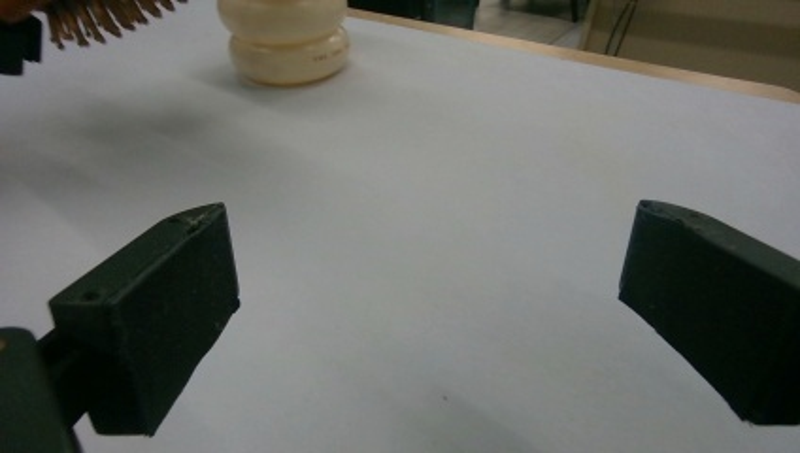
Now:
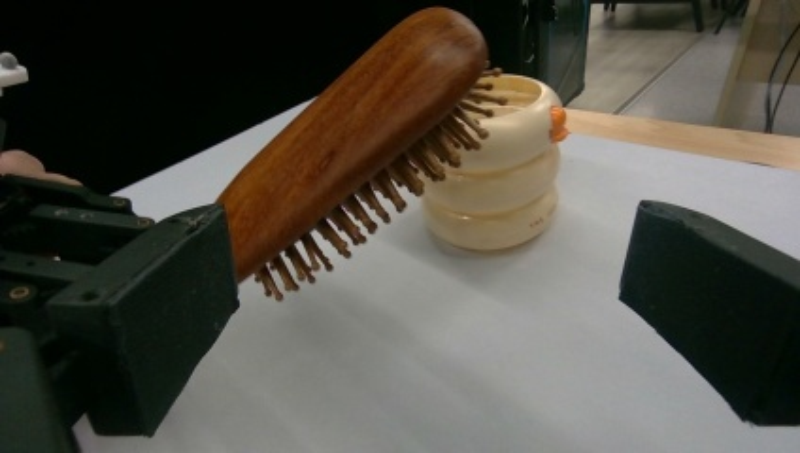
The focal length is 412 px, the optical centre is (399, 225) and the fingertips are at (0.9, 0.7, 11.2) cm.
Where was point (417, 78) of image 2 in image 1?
out of view
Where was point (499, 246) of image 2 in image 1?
[290, 79]
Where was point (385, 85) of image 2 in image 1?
out of view
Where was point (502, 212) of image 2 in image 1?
[290, 43]
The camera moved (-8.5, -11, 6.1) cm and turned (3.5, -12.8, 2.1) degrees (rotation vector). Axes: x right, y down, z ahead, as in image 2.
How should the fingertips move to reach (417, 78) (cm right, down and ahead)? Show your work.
In image 1: out of view, so can't triangulate
Estimated depth ≈ 11.6 cm
Right of the camera = (x - centre x) * depth / focal length = (417 - 399) * 11.6 / 412 = 0.5 cm
Down from the camera = (y - centre y) * depth / focal length = (78 - 225) * 11.6 / 412 = -4.1 cm
Offset = (right, down, depth) - fingertips = (0.5, -4.1, 11.6) - (0.9, 0.7, 11.2) = (-0.4, -4.8, 0.4) cm
Between the fingers? no
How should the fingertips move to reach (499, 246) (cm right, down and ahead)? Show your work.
In image 1: (290, 79)
Lens distortion: small
With the camera's turn undone = (290, 79) rotated by (-3.5, 12.8, -2.1) degrees = (381, 113)
Parallax in y = 113 - 246 = -133 px
Pixels from centre = 113 - 225 = -112 px
Depth = (focal length * move down - pixels from centre * move ahead) / parallax = (412 * (-11) - (-112) * 6.1) / (-133) = (-4532 - (-683.2)) / (-133) = -3848.8 / (-133) = 28.9 cm
Right of the camera = (x - centre x) * depth / focal length = (499 - 399) * 28.9 / 412 = 7.0 cm
Down from the camera = (y - centre y) * depth / focal length = (246 - 225) * 28.9 / 412 = 1.5 cm
Offset = (right, down, depth) - fingertips = (7.0, 1.5, 28.9) - (0.9, 0.7, 11.2) = (6.1, 0.8, 17.7) cm
Between the fingers? no
